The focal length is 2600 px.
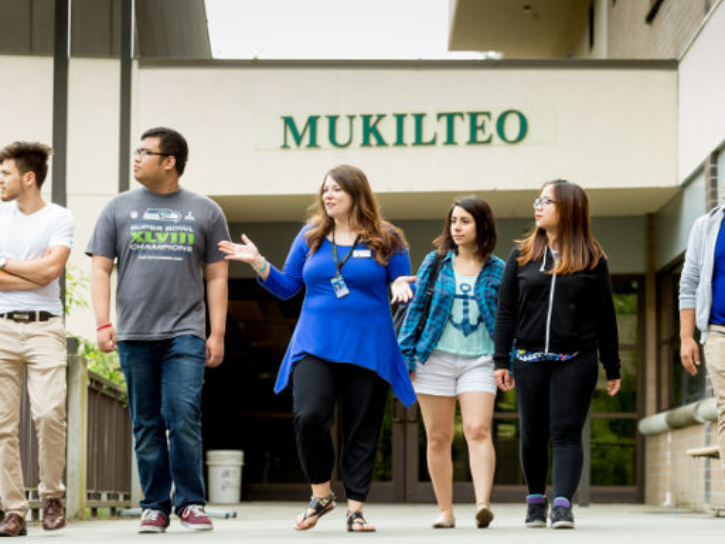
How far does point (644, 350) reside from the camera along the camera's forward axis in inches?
1324

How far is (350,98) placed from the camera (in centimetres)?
2948

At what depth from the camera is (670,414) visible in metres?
30.0

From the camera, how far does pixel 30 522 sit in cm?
1626

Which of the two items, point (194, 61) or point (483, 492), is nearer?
point (483, 492)

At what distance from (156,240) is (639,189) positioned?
683 inches

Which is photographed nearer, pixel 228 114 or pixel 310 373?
pixel 310 373

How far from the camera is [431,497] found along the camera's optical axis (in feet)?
111

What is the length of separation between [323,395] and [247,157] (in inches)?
691

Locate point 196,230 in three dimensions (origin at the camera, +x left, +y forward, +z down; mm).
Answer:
(790, 12363, -198)

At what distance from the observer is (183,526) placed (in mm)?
13691

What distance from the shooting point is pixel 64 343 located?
1315cm

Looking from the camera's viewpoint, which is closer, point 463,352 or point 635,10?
point 463,352

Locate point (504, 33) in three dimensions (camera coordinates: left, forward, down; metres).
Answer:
(-2.54, 46.45, -4.26)

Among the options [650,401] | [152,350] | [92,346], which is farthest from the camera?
[650,401]

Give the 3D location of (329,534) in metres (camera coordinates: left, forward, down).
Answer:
(0.15, 12.09, 1.22)

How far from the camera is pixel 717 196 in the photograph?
26071 millimetres

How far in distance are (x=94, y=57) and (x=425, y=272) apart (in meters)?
16.7

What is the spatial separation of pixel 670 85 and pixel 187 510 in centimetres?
1712

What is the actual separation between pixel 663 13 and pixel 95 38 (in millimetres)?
6721

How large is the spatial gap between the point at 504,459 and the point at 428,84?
672cm

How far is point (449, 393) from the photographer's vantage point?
13.6m

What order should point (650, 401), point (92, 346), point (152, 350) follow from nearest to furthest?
point (152, 350) < point (92, 346) < point (650, 401)
